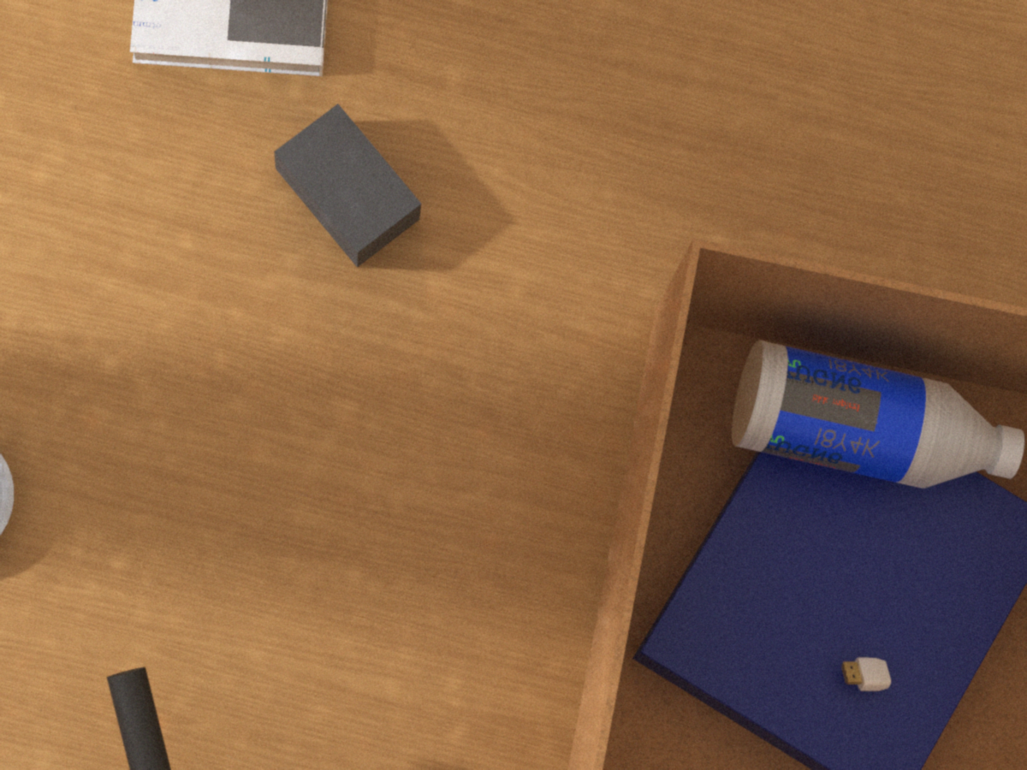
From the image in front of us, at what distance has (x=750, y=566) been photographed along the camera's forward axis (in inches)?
57.94

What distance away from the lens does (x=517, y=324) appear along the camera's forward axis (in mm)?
1536

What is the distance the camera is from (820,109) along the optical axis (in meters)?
1.580

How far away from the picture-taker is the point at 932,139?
5.186ft

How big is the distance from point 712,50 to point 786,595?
0.362 meters

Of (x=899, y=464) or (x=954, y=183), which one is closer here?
(x=899, y=464)

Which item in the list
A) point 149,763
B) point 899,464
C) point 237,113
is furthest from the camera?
point 237,113

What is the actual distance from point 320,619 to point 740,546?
0.258m

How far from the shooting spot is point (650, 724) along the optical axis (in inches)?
58.52

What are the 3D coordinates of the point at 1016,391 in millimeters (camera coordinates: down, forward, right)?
(4, 1545, 316)

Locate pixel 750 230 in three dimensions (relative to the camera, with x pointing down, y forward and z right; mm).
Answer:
(-98, 1559, 150)

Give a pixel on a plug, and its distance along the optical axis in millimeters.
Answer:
(867, 674), 1447 millimeters

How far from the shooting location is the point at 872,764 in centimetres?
145.2

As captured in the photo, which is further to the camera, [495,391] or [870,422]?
[495,391]

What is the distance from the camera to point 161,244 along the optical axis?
1531mm

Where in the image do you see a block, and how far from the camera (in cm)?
(347, 185), 151.0 cm

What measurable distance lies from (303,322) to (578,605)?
24.4 cm

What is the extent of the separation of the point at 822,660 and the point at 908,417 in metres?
0.156

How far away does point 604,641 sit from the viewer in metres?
1.410
